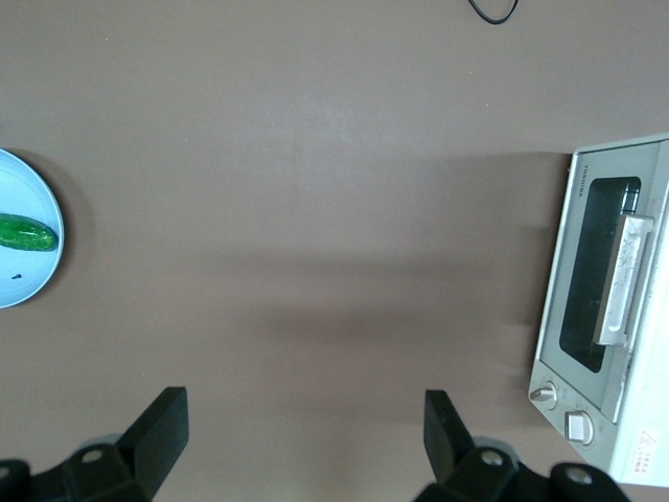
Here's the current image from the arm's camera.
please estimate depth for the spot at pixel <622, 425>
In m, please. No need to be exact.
~0.41 m
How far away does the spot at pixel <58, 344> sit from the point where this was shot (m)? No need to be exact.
~0.60 m
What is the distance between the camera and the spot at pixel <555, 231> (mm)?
~584 mm
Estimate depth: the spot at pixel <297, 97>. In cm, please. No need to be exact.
~55 cm
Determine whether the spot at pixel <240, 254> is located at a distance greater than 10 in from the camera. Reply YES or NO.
YES
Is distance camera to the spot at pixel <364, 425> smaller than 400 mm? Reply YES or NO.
NO
